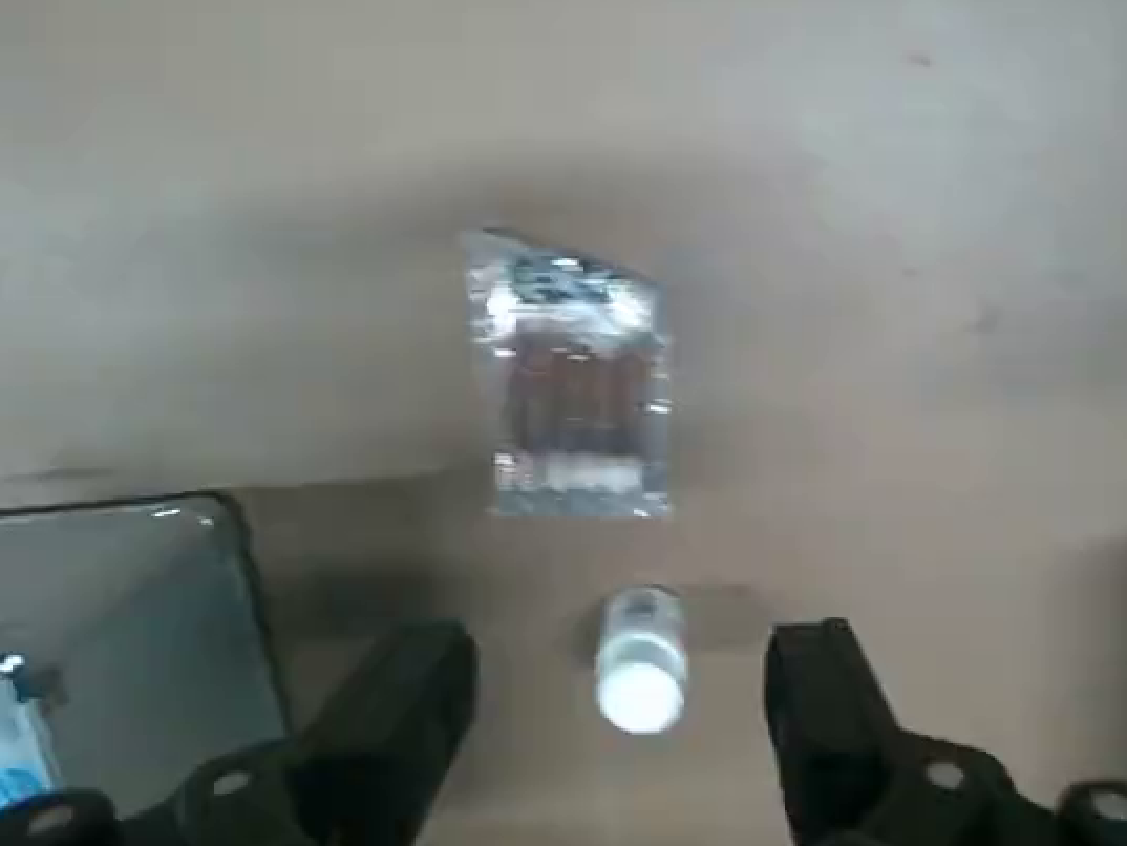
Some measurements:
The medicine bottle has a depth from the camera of 0.299 m.
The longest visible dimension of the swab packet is 0.110 m.
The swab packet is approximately 0.075 m in width.
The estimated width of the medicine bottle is 0.036 m.
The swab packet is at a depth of 0.329 m.
